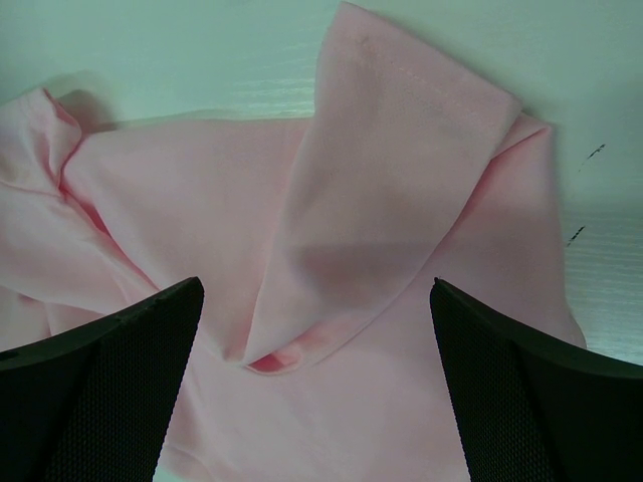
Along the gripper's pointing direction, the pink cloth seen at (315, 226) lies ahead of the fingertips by five centimetres.
